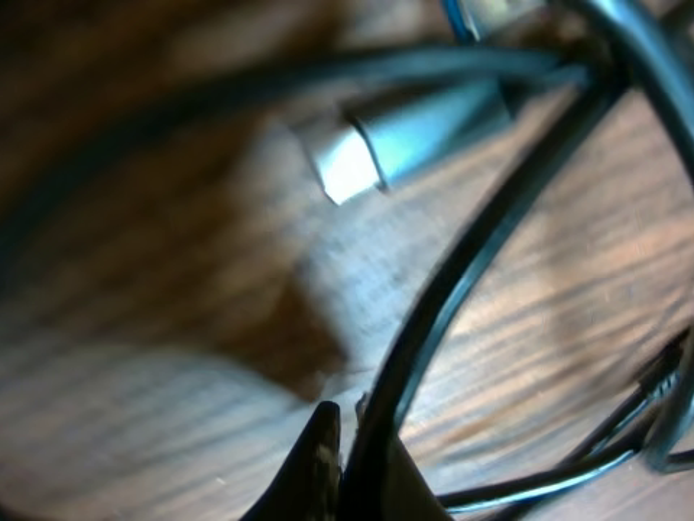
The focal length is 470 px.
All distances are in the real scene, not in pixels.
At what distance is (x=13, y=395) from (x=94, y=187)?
0.136 feet

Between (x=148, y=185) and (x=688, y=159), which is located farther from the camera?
(x=688, y=159)

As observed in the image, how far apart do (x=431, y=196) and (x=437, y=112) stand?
0.61 inches

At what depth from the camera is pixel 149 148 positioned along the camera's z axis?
6.3 centimetres

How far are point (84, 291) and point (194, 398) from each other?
31 millimetres

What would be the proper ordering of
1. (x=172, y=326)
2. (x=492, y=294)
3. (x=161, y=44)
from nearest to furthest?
(x=161, y=44), (x=172, y=326), (x=492, y=294)

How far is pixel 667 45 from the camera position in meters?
0.073

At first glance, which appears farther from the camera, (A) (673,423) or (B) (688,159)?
(A) (673,423)

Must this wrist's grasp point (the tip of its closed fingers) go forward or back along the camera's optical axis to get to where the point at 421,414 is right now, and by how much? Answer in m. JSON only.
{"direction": "forward", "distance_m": 0.022}

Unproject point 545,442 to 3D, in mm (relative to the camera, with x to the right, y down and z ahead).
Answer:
(64, 58, 148)

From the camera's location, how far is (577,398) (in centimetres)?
13.7

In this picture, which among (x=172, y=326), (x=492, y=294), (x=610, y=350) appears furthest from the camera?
(x=610, y=350)

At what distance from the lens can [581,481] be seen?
6.35 inches

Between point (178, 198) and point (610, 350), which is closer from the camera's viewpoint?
point (178, 198)

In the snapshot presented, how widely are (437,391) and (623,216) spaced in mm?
58

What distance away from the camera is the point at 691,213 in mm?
105

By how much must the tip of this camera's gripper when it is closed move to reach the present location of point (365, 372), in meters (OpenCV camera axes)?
(0.003, -0.010, 0.006)

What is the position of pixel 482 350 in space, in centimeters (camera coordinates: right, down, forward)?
(3.2, 2.1, 11.0)

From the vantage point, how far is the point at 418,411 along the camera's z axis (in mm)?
116

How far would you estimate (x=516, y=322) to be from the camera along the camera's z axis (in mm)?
108

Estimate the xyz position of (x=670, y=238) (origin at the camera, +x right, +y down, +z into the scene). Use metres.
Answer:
(0.076, -0.005, 0.108)

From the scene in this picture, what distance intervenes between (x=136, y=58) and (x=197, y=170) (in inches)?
0.62

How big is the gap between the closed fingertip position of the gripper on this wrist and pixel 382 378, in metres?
0.012

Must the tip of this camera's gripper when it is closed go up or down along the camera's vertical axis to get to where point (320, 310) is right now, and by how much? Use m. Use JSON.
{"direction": "up", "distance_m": 0.025}

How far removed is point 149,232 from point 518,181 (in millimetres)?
61

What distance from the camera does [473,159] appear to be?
0.261ft

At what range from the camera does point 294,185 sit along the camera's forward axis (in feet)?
0.237
